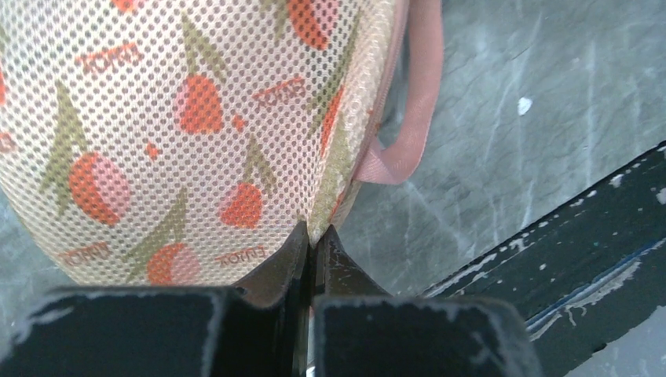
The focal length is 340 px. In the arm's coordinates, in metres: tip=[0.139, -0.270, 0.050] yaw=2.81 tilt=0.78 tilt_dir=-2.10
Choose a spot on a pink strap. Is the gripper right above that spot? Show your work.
Pink strap: pixel (387, 166)
Going straight down, the gripper lands at: (306, 210)
Error right in the picture ≈ 0.034 m
Error up in the picture ≈ 0.027 m
Picture right, in the arm's axes = (cos(yaw), sin(yaw)) = (cos(2.81), sin(2.81)) = (-0.946, 0.326)
Picture up, in the arm's axes = (-sin(yaw), cos(yaw)) = (-0.326, -0.946)
Move = error right × picture right + error up × picture up = 0.034 × (-0.946, 0.326) + 0.027 × (-0.326, -0.946) = (-0.041, -0.014) m
Goal = tip + move = (0.139, -0.270) + (-0.041, -0.014) = (0.098, -0.284) m
Distance to move = √((-0.041)² + (-0.014)²) = 0.043 m
Lined up (within 0.02 m)? 0.043 ≥ 0.02, so no
